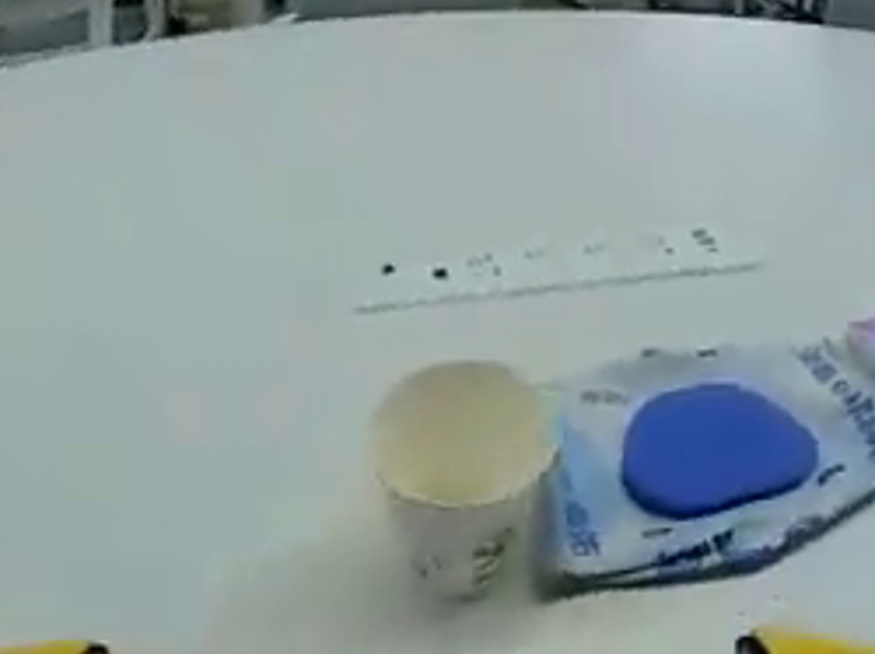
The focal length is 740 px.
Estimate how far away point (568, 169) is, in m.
0.584
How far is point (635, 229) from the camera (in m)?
0.514
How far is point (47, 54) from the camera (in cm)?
185.5
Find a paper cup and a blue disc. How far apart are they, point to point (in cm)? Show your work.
Paper cup: pixel (463, 435), depth ≈ 27.0 cm
Blue disc: pixel (705, 445), depth ≈ 34.1 cm
Difference across the image ≈ 12.5 cm
Depth difference = 34.1 - 27.0 = 7.1 cm
Distance = √(difference across the image² + depth difference²) = √(12.5² + 7.1²) = 14.4 cm
